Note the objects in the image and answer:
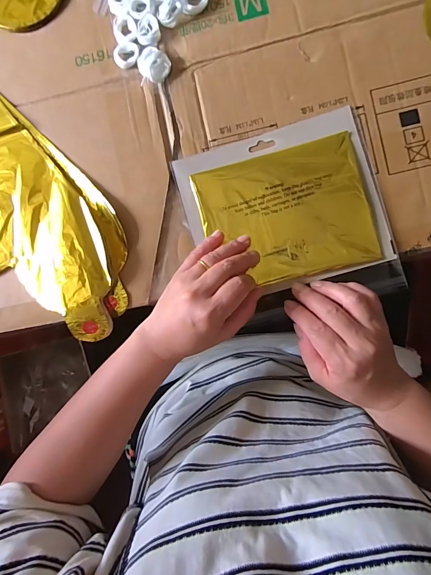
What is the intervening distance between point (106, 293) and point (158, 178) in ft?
0.45

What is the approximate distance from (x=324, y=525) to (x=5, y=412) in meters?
0.89

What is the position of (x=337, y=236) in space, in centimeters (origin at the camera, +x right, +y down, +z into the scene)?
(12.4, -5.2, 33.6)

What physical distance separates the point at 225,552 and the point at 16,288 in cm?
32.7

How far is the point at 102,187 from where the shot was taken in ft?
1.19

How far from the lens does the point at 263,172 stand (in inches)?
13.56

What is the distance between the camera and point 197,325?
0.29 m

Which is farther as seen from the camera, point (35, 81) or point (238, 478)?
point (35, 81)

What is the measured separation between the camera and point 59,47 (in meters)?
0.38

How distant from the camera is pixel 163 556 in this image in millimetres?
210

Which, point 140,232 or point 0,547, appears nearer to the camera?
point 0,547

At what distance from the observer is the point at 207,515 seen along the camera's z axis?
23.0 cm

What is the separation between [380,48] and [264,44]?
11.9 cm

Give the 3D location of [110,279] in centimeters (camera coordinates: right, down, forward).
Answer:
(-11.3, -0.9, 35.3)

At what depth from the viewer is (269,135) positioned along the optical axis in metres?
0.35

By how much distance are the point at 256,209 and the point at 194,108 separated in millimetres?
131

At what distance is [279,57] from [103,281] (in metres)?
0.30

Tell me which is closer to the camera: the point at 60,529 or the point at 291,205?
the point at 60,529

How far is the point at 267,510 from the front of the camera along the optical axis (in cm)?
23.5

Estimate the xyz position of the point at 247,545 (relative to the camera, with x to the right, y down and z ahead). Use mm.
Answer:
(21, 168, 215)

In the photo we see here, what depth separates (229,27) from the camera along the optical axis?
0.36 m

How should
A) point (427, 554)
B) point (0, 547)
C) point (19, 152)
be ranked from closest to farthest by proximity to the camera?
point (427, 554), point (0, 547), point (19, 152)

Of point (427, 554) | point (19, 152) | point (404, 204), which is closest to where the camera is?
point (427, 554)
